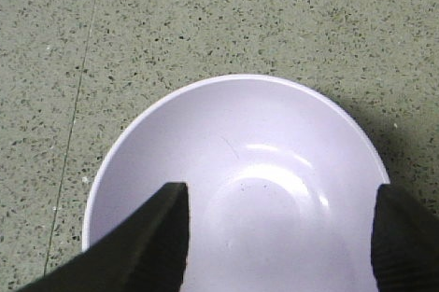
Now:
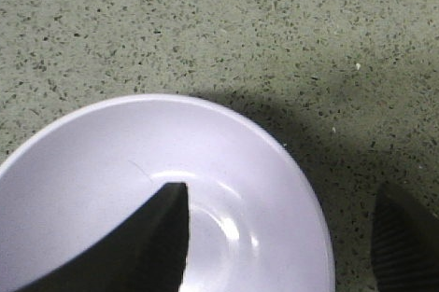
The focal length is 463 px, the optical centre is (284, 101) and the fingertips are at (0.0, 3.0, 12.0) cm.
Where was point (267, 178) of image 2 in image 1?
[340, 154]
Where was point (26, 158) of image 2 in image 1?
[150, 118]
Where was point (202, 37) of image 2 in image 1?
[282, 43]
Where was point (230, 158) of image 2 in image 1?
[307, 135]
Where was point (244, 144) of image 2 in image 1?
[322, 120]
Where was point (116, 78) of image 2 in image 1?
[211, 73]
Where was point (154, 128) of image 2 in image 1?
[246, 105]
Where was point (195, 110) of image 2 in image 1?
[283, 90]
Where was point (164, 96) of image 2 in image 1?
[258, 76]
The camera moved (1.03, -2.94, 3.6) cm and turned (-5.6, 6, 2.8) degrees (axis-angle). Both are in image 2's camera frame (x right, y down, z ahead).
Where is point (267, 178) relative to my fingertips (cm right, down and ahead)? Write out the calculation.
Same point in image 1: (340, 154)
Lens distortion: small
With the camera's turn undone = (340, 154) rotated by (5.6, -6, -2.8) degrees = (292, 107)
Parallax in y = 107 - 178 = -71 px
Pixels from centre = 107 - 101 = 6 px
Depth = (focal length × move down - pixels from centre × move ahead) / parallax = (463 × (-2.94) - 6 × 3.6) / (-71) = (-1361.22 - 21.6) / (-71) = -1382.82 / (-71) = 19.5 cm
Right of the camera = (x - centre x) × depth / focal length = (267 - 284) × 19.5 / 463 = -0.7 cm
Down from the camera = (y - centre y) × depth / focal length = (178 - 101) × 19.5 / 463 = 3.2 cm
Offset = (right, down, depth) - fingertips = (-0.7, 3.2, 19.5) - (0.0, 3.0, 12.0) = (-0.7, 0.2, 7.5) cm
If I closed now, would that point be between the fingertips? no
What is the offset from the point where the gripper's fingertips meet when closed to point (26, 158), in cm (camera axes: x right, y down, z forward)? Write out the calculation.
Same point in image 1: (150, 118)
Lens distortion: small
With the camera's turn undone = (150, 118) rotated by (5.6, -6, -2.8) degrees = (95, 80)
Parallax in y = 80 - 158 = -78 px
Pixels from centre = 80 - 101 = -21 px
Depth = (focal length × move down - pixels from centre × move ahead) / parallax = (463 × (-2.94) - (-21) × 3.6) / (-78) = (-1361.22 - (-75.6)) / (-78) = -1285.62 / (-78) = 16.5 cm
Right of the camera = (x - centre x) × depth / focal length = (26 - 284) × 16.5 / 463 = -9.2 cm
Down from the camera = (y - centre y) × depth / focal length = (158 - 101) × 16.5 / 463 = 2.0 cm
Offset = (right, down, depth) - fingertips = (-9.2, 2.0, 16.5) - (0.0, 3.0, 12.0) = (-9.2, -1.0, 4.5) cm
If I closed now, would that point be between the fingertips? no
